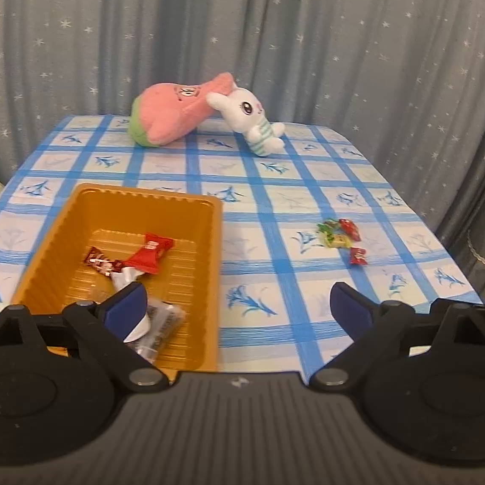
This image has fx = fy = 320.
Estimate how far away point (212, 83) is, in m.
0.638
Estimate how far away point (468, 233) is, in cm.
127.0
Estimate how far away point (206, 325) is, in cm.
28.0
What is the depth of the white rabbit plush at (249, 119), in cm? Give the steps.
Actual size ≈ 17.0 cm
Edge pixels: (225, 95), (281, 152)
Apparent size = √((281 - 225)² + (152 - 95)²) = 80 px
Depth = focal length · actual size / apparent size = 320 · 17.0 / 80 = 68.0 cm
